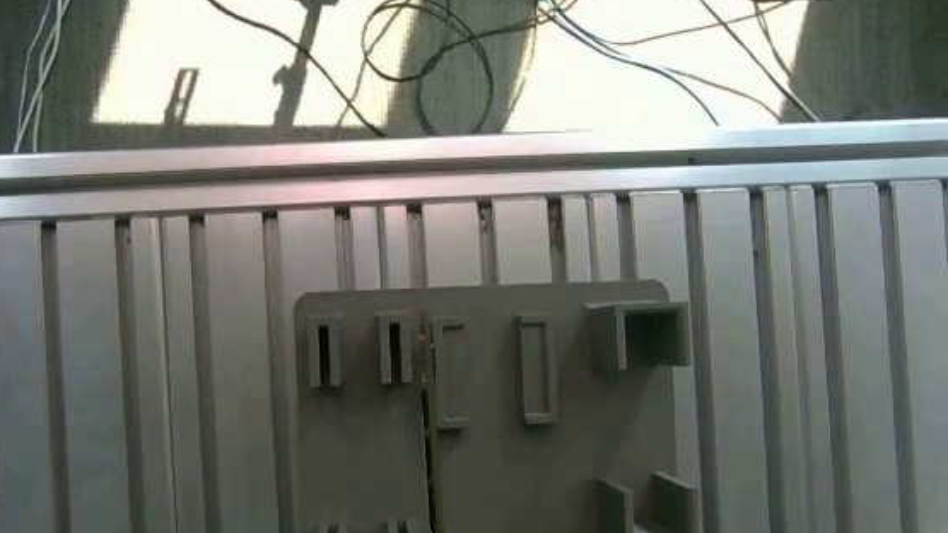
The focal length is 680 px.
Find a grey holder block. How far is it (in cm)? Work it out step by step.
Position in the image: (658, 528)
Edges: (599, 520), (698, 511)
Size in pixels = √((698 − 599)² + (520 − 511)²) = 99 px
Physical size ≈ 5.0 cm
Depth = focal length × physical size / size in pixels = 680 × 5.0 / 99 = 34.3 cm
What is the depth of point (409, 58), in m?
1.222
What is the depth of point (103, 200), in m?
0.365
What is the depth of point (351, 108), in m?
1.217
